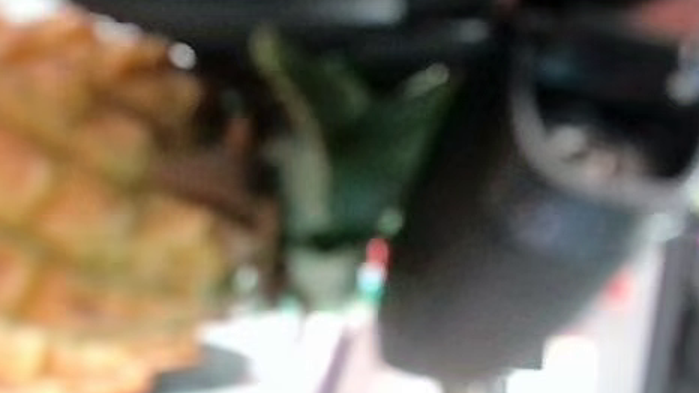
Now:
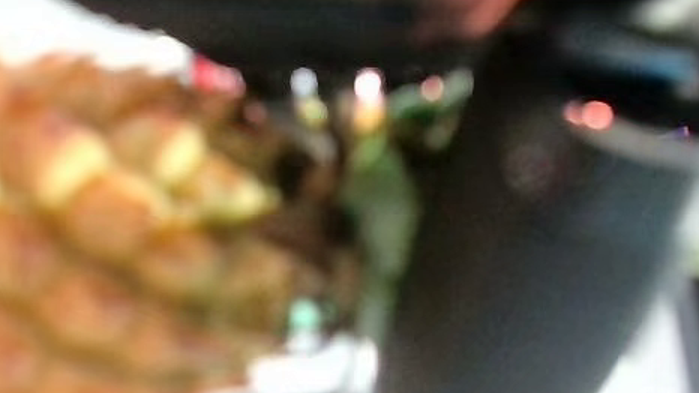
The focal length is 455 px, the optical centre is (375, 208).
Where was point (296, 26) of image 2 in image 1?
on the gripper
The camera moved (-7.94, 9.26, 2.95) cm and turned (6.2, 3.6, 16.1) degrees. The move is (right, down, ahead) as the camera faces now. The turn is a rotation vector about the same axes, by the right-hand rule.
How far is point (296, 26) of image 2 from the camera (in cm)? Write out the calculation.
Same point in image 1: it moves with the camera, so can't triangulate
Depth by eye ≈ 6.0 cm
